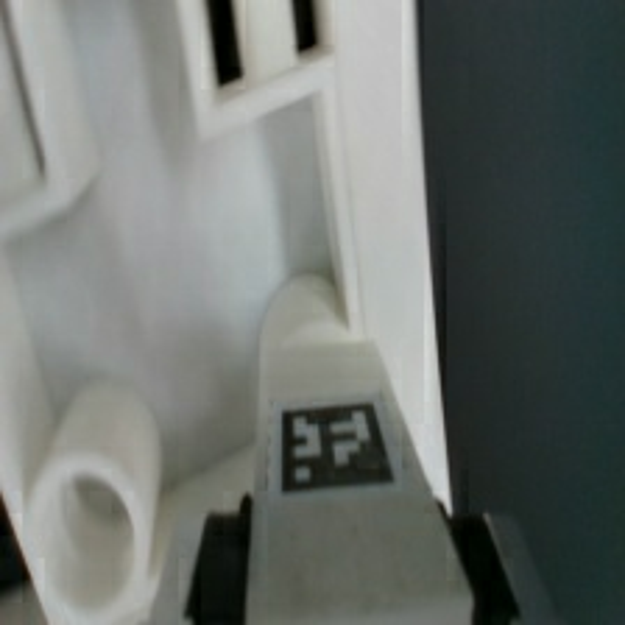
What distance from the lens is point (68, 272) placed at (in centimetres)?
14.0

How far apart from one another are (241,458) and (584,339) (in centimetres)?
13.7

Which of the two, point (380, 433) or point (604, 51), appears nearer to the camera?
point (380, 433)

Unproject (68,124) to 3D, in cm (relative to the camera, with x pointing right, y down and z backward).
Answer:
(-6.5, -2.7, -11.6)

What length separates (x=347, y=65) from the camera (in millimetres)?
115

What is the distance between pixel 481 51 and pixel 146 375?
0.422ft

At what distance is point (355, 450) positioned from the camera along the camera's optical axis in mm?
82

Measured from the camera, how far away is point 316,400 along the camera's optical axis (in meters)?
0.091

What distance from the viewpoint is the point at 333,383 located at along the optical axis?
0.094 m

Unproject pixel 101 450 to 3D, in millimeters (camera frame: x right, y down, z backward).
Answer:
(-63, 23, -129)

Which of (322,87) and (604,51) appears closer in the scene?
(322,87)

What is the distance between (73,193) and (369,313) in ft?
0.268

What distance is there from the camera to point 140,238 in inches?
5.59

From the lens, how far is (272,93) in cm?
11.5

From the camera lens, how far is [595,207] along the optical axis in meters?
0.166

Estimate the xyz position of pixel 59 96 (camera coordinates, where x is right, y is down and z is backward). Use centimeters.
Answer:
(-6.5, -3.0, -11.3)

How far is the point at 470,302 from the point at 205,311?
0.097 meters

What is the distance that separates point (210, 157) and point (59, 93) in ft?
0.138

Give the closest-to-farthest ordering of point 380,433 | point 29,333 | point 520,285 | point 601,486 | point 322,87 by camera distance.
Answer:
point 380,433 → point 322,87 → point 29,333 → point 520,285 → point 601,486

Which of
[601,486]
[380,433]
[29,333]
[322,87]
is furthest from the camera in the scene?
[601,486]

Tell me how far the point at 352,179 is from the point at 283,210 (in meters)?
0.034

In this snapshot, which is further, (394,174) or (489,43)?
(489,43)

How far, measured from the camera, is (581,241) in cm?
16.8
